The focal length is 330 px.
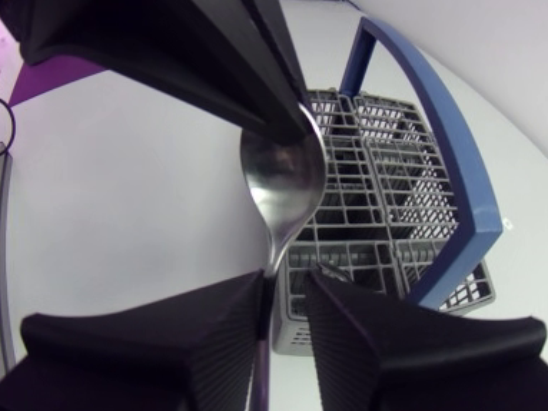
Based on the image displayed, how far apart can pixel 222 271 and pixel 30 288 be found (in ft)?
0.723

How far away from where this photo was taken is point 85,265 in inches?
11.81

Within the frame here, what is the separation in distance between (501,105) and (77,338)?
0.760 m

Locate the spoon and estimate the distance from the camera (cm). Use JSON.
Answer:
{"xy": [281, 188], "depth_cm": 10.6}

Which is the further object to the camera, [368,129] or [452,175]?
[368,129]

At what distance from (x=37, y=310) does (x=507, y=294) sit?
0.527m

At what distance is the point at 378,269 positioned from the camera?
18.9 centimetres

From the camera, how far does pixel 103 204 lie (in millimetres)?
348

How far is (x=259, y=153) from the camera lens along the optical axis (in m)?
0.107

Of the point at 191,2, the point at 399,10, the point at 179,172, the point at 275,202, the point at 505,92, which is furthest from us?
the point at 399,10

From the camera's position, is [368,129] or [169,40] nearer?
[169,40]

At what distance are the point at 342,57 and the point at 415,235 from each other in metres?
0.495

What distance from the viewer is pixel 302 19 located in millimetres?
706

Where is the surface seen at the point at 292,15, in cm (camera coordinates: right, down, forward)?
(4.3, -48.2, 72.5)

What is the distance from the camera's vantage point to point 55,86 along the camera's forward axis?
49.0 centimetres

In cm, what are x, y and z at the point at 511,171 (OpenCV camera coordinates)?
(39.6, -5.4, 43.7)

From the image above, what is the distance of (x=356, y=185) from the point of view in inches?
9.14

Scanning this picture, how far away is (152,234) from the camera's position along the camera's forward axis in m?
0.330
